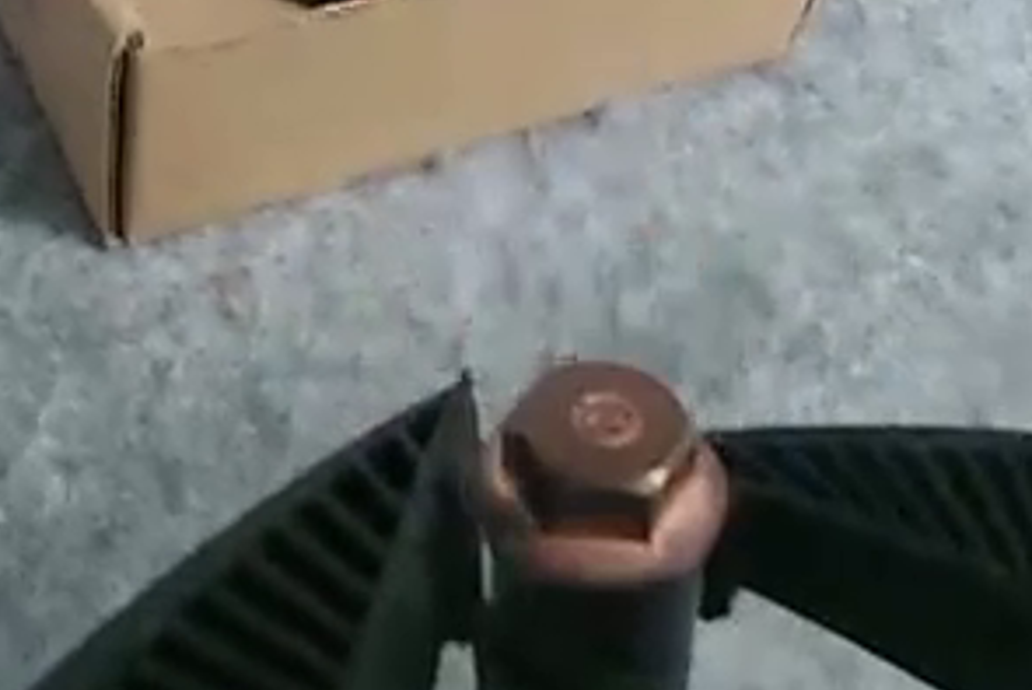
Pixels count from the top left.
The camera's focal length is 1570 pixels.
How wide should I open the fingers to get around the coppery hex-headed bolt near (x=596, y=446)?
~0.015 m

